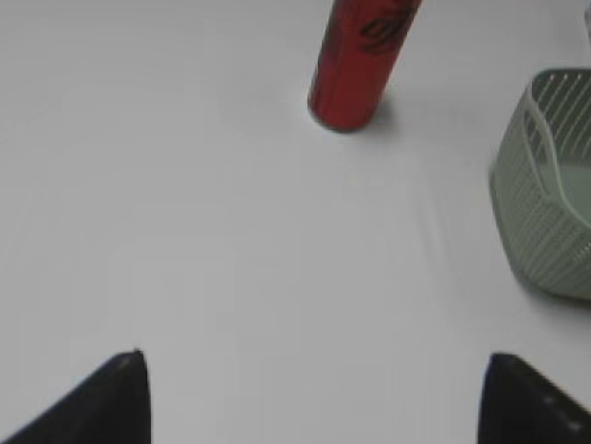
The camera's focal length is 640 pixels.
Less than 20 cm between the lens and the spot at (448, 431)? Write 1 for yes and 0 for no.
0

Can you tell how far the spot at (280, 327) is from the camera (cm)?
approximately 41.3 cm

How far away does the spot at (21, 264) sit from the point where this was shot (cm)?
approximately 40.6 cm

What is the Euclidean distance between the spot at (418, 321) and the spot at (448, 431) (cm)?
approximately 7.4 cm

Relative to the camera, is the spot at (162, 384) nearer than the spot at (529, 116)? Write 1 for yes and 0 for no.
1

